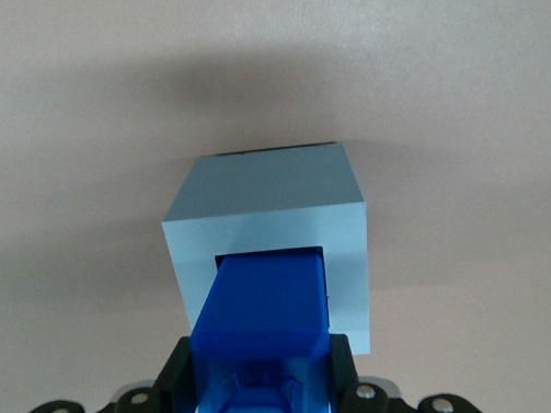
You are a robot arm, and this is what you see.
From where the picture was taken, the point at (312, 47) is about 244 mm away.
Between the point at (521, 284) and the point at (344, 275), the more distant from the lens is the point at (521, 284).
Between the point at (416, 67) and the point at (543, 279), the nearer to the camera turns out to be the point at (416, 67).
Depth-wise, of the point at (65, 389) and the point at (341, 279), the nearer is the point at (341, 279).
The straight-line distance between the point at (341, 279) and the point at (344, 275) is 3 mm.
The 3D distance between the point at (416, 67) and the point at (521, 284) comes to 171 mm.
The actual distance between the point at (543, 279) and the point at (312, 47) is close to 226 mm.
